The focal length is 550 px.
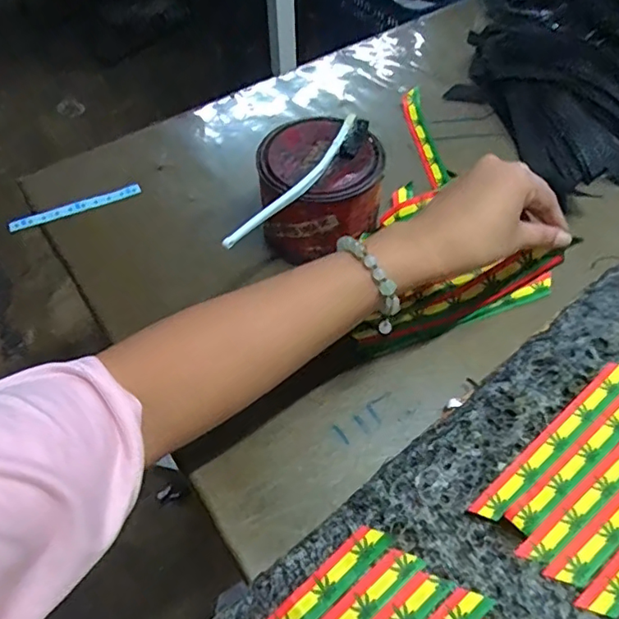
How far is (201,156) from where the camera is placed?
0.581m

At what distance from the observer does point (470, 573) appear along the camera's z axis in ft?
1.104

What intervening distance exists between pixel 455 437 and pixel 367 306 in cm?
12.2

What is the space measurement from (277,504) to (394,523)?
0.260 ft

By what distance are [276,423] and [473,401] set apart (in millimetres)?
146

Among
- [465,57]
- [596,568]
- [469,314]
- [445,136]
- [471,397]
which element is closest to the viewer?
[596,568]

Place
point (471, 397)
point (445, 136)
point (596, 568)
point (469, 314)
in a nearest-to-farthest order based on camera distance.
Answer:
point (596, 568)
point (471, 397)
point (469, 314)
point (445, 136)

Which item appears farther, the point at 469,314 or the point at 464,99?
the point at 464,99

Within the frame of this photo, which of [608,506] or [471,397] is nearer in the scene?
[608,506]

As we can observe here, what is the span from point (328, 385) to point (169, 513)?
0.728 meters

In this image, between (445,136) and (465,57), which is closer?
(445,136)

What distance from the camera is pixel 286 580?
33.6cm

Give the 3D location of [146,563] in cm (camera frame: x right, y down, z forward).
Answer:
(-28.0, 43.6, 94.1)

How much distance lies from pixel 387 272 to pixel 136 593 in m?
0.843

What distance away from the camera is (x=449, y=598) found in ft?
1.068

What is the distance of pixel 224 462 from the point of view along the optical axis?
388 mm

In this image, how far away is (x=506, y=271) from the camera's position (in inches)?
17.11

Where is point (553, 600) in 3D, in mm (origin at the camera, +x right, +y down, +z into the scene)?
(146, 174, 328)

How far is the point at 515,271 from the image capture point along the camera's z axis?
0.433 meters

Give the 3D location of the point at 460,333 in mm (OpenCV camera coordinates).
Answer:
(123, 20, 447)

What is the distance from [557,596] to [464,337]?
19.1cm

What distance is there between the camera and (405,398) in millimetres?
418

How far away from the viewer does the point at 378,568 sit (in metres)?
0.335
